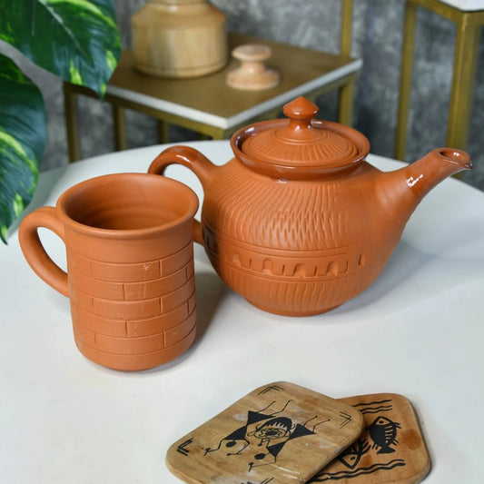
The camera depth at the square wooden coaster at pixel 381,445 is 0.625 m.
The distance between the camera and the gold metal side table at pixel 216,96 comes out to 1.249 m.
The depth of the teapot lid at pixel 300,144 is 0.711 m.
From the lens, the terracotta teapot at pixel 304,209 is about 0.696 m away.
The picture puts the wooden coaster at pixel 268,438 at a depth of 0.623 m.
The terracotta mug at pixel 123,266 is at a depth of 0.654 m.
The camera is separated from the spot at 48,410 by 0.661 m.
